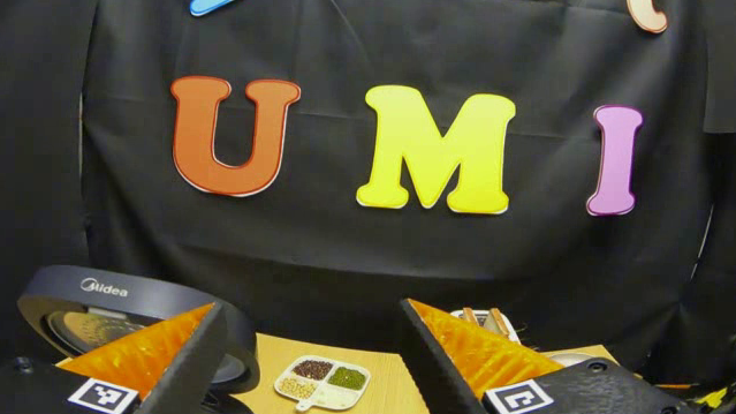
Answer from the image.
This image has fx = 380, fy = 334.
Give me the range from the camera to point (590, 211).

The camera is 75.4cm from point (590, 211).

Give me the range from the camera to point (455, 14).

The camera is 71.8cm from point (455, 14).

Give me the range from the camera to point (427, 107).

The camera is 77.1cm from point (427, 107).

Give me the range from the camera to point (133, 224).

The camera is 80.6cm from point (133, 224).

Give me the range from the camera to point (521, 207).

The camera is 78.9cm from point (521, 207).

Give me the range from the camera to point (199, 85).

The camera is 75.2cm from point (199, 85).

